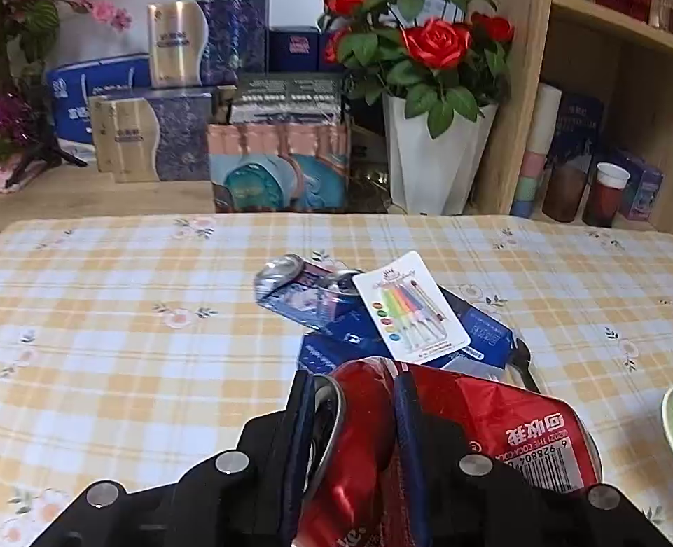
Which is closer to the camera if you compare the surface at [626, 481] and the surface at [45, 38]? -> the surface at [626, 481]
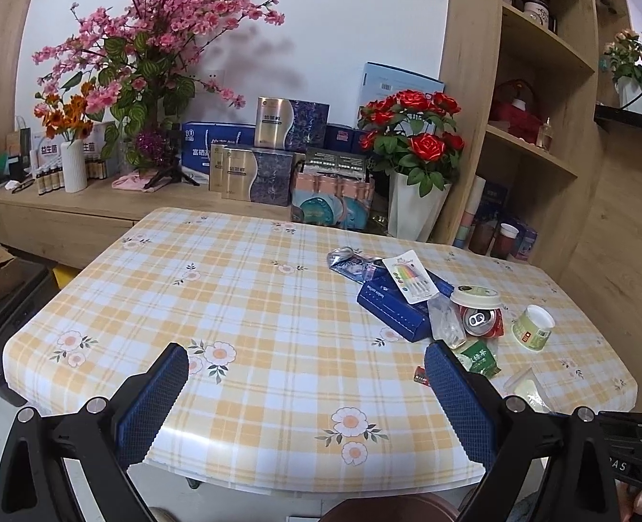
Which is closer to the camera if you compare the surface at [387, 150] and the surface at [470, 394]? -> the surface at [470, 394]
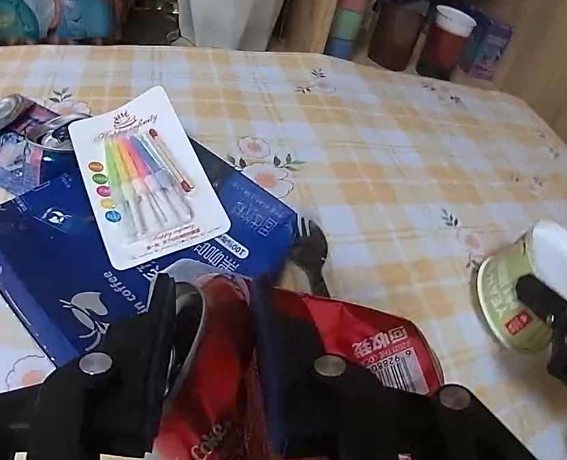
Which is closer to the camera if you compare the surface at [260, 82] and the surface at [186, 169]? -> the surface at [186, 169]
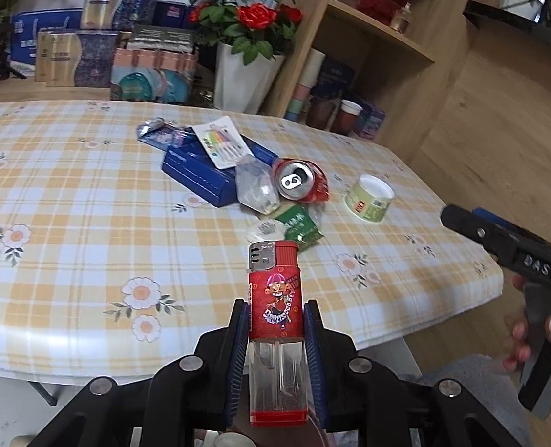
Which is closer to the camera if you compare the surface at [422, 292] and the surface at [468, 320]? -> the surface at [422, 292]
